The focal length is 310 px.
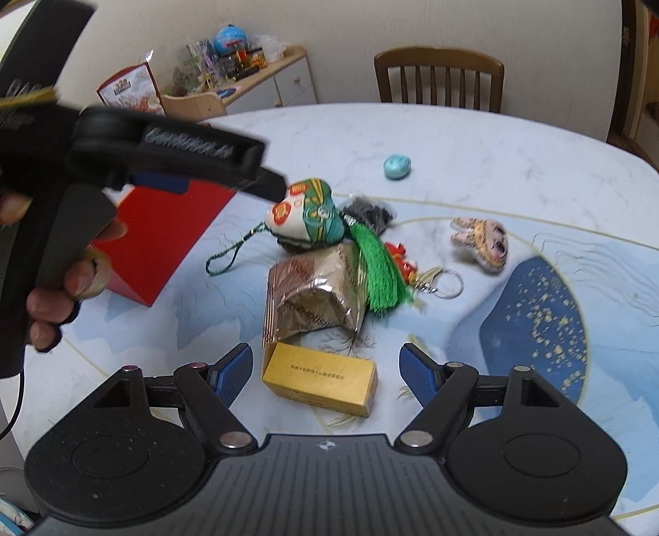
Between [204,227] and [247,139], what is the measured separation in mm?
276

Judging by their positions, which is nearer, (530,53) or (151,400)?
(151,400)

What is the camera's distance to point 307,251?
0.866 feet

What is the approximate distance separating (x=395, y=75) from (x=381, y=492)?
116.5 centimetres

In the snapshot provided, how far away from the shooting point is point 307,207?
0.25 meters

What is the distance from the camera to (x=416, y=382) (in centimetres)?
10.9

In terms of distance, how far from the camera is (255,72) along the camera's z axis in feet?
2.83

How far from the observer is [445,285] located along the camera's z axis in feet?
0.81

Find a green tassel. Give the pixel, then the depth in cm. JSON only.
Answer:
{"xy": [379, 268], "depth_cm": 23.5}

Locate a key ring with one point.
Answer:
[447, 283]

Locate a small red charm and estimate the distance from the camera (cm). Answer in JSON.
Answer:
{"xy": [402, 260], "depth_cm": 26.1}

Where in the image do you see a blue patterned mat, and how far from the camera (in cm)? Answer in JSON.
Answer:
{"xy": [536, 322], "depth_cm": 20.6}

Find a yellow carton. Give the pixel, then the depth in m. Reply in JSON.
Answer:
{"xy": [321, 379], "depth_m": 0.183}

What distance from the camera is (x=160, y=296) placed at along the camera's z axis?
304 millimetres

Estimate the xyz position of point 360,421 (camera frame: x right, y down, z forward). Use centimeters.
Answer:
(2.3, 9.8, 19.1)

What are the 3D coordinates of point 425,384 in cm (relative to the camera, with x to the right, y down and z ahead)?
(3.5, 3.9, 10.0)

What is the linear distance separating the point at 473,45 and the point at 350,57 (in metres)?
0.48

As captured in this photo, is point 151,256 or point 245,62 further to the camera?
point 245,62

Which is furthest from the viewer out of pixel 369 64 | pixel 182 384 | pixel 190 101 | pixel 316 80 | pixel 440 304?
pixel 316 80

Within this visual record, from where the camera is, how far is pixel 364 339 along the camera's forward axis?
0.758 ft

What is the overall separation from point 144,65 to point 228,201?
1.675 feet

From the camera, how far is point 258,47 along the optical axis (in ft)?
2.90

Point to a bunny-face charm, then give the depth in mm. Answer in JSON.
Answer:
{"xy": [480, 243], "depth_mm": 236}
